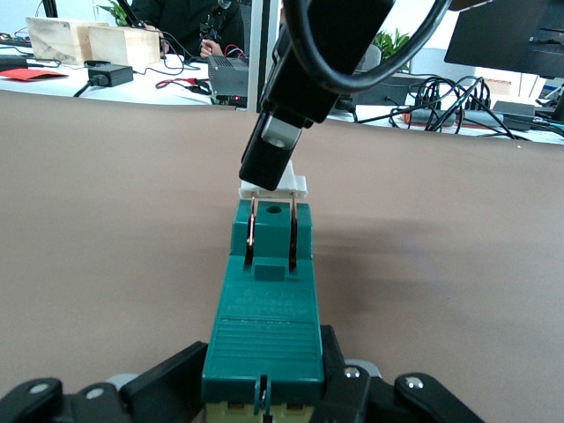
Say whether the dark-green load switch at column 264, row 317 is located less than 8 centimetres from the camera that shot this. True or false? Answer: False
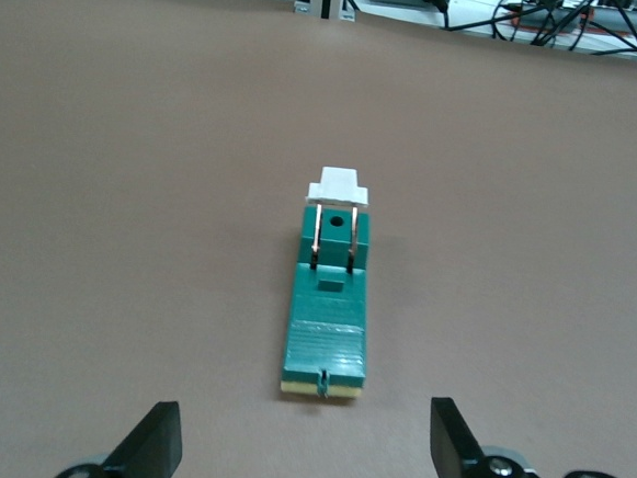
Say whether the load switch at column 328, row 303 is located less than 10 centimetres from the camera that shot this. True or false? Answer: False
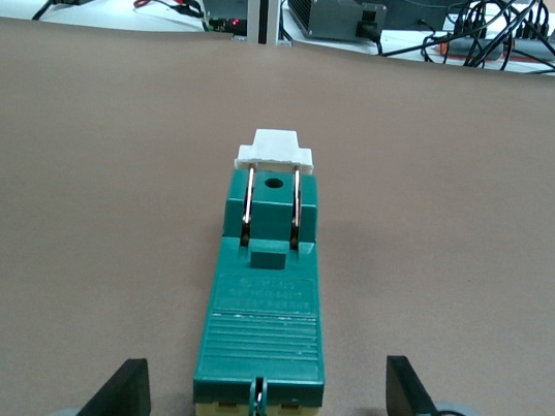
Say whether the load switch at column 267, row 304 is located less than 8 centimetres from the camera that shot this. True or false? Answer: False
